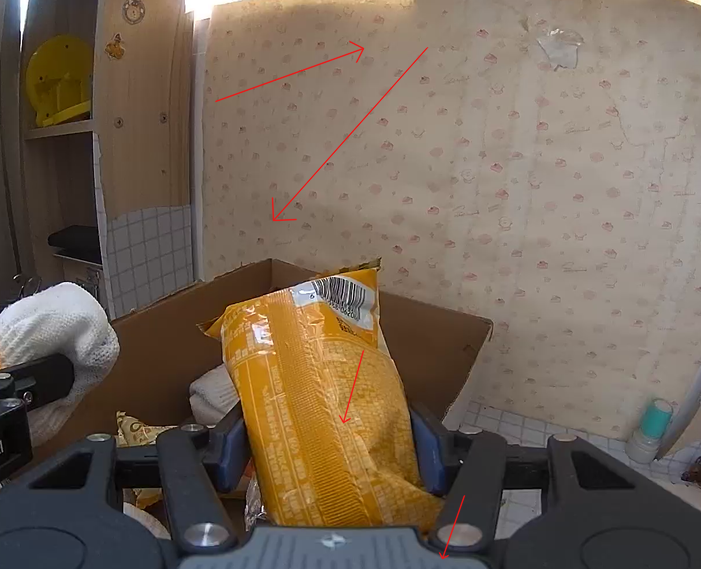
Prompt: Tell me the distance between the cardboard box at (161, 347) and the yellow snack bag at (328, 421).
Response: 23.9 cm

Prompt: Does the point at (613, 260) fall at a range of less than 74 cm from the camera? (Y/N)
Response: Y

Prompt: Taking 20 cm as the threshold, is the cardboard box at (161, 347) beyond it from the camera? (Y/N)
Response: Y

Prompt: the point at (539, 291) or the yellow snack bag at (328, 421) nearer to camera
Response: the yellow snack bag at (328, 421)

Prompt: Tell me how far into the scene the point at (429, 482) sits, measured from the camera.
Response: 9.9 cm

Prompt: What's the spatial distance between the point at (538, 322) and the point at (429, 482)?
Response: 32.2 cm

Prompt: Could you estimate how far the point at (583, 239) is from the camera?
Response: 33.8 cm

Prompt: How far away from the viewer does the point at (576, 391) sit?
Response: 38.5 cm

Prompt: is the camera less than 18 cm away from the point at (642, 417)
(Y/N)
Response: N

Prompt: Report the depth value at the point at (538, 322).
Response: 37.9 cm

